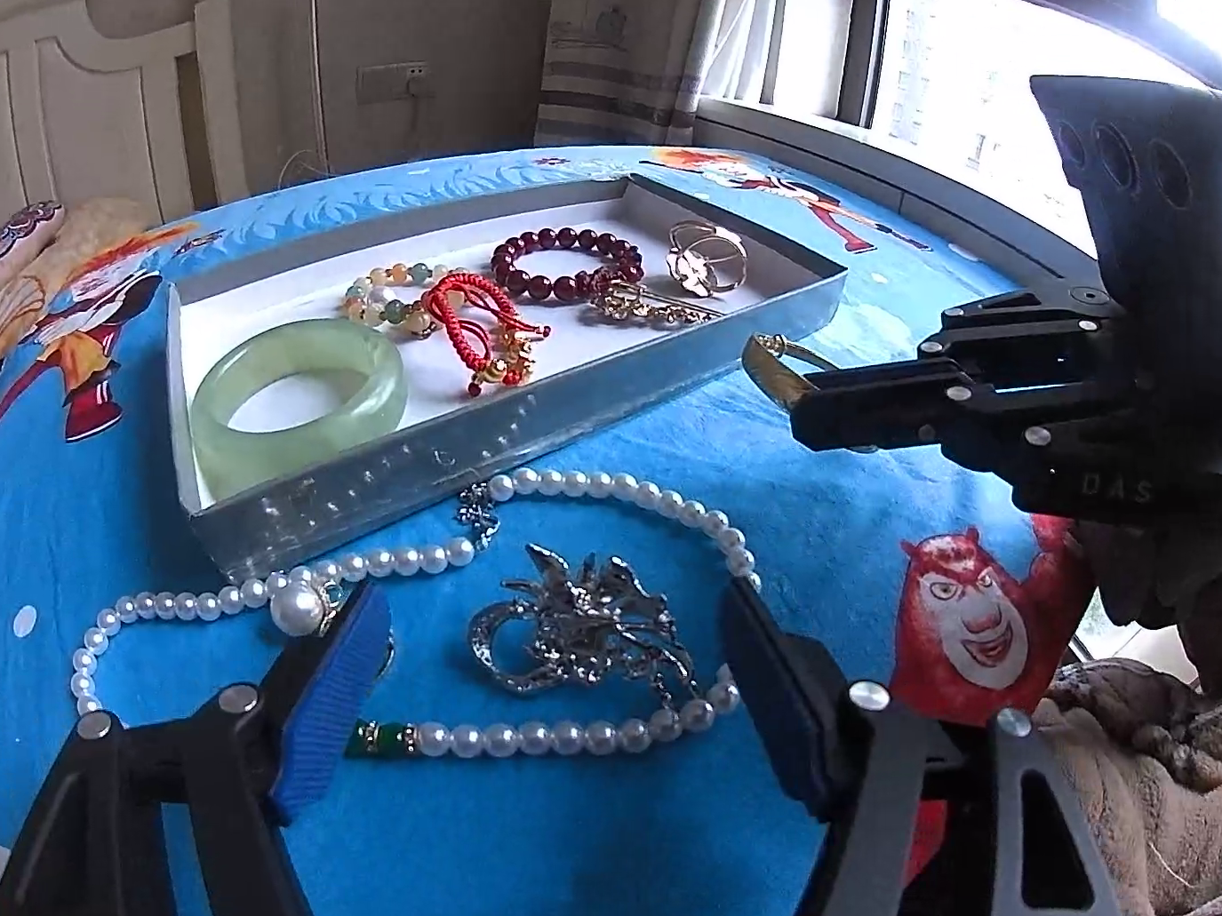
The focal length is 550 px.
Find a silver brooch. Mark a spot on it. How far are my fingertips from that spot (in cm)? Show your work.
Where the fingertips would meet: pixel (553, 593), depth ≈ 13.1 cm
Silver brooch: pixel (593, 620), depth ≈ 11.8 cm
Ahead = object depth − fingertip depth = 11.8 − 13.1 = -1.3 cm
Right of the fingertips ≈ 0.9 cm
Down from the fingertips ≈ 0.3 cm
Straight-line distance = √(ahead² + right² + down²) = √((-1.3)² + 0.9² + 0.3²) = 1.6 cm
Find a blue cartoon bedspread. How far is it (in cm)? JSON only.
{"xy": [623, 885], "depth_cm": 8.5}
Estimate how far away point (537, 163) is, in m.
0.475
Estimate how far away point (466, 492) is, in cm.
16.0
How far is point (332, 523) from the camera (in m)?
0.137
